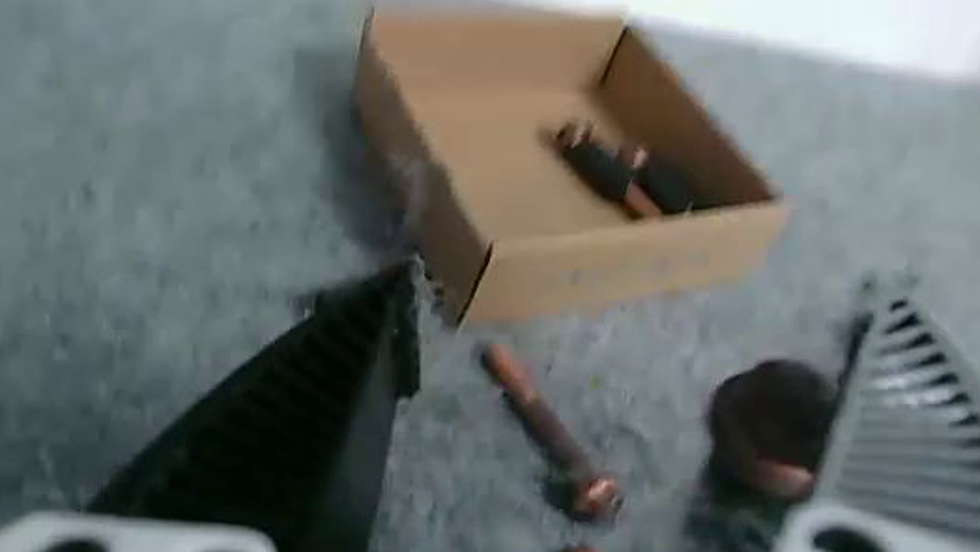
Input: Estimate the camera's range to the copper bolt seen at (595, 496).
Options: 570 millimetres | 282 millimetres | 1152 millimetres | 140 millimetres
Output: 282 millimetres
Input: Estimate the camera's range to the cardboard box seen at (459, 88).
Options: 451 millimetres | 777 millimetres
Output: 451 millimetres
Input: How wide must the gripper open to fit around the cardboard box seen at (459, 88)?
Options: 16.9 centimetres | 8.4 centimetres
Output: 16.9 centimetres
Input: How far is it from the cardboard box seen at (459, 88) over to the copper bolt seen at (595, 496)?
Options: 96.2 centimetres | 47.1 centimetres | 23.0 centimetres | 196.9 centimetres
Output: 23.0 centimetres
